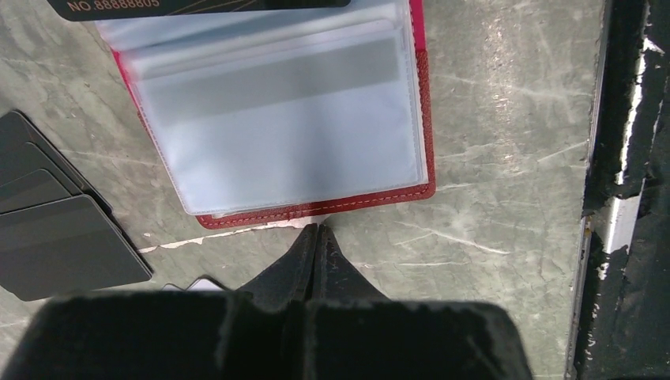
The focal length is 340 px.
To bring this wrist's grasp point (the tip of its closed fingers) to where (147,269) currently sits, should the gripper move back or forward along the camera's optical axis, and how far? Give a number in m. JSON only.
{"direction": "forward", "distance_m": 0.024}

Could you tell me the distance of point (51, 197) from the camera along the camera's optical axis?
0.153 m

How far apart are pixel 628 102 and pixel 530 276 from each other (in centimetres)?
8.5

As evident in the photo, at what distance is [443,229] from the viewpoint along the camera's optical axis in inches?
5.94

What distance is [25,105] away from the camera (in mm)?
133

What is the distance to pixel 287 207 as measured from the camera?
0.472ft

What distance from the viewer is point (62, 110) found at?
0.133 m

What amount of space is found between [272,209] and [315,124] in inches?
1.78

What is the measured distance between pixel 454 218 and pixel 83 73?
15.7 cm

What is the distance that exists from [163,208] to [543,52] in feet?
0.532

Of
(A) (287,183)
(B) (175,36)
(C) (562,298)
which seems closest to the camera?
(B) (175,36)

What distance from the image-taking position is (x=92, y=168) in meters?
0.146

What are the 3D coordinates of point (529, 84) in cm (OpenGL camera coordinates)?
(6.8, 3.7, -11.7)

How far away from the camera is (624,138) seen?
124 millimetres

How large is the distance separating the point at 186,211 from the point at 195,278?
0.171 feet

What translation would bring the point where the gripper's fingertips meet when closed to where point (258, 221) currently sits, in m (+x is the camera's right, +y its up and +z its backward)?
(-0.028, 0.004, -0.004)

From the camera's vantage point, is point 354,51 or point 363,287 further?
point 354,51

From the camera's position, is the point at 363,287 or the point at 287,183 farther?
the point at 287,183

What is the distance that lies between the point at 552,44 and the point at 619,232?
0.091 meters

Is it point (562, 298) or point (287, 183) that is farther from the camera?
point (562, 298)

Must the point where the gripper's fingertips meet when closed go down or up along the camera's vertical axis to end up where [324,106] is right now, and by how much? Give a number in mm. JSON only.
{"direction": "up", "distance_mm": 46}

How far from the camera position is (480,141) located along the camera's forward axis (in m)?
0.129

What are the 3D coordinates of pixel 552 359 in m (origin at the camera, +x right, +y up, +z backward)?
(0.126, -0.096, -0.195)

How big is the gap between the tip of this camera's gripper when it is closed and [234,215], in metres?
0.039

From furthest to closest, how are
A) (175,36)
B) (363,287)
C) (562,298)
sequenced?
1. (562,298)
2. (175,36)
3. (363,287)

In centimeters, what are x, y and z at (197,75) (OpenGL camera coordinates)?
(-4.5, 3.8, -11.2)

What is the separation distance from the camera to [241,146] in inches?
4.86
